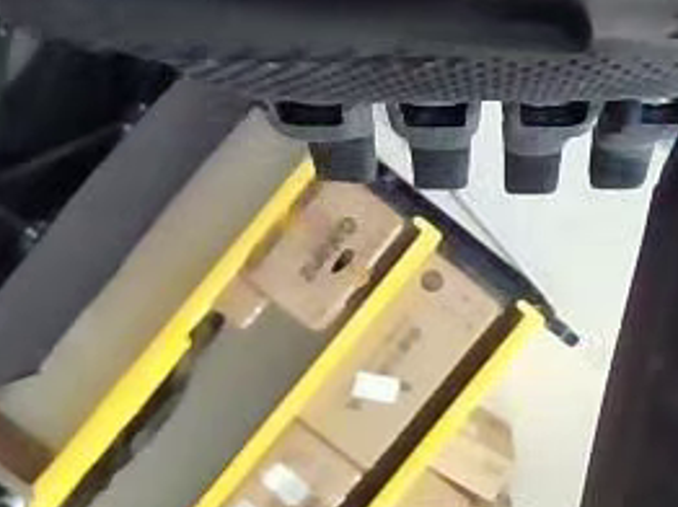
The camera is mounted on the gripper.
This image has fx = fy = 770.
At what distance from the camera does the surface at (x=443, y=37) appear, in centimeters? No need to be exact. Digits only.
6

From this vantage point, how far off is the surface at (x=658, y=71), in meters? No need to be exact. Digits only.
0.07

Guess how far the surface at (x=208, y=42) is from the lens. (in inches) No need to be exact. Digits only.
3

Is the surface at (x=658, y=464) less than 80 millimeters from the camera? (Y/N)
Y

